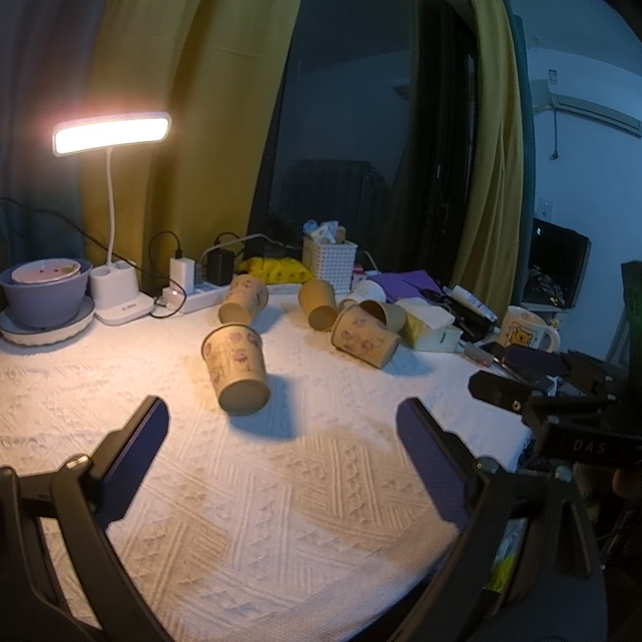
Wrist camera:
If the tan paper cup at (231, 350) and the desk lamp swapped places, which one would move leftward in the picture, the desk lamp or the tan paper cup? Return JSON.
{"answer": "the tan paper cup"}
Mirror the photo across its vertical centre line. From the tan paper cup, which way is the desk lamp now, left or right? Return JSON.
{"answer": "right"}
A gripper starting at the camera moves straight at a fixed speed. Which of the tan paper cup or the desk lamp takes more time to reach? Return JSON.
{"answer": "the desk lamp"}
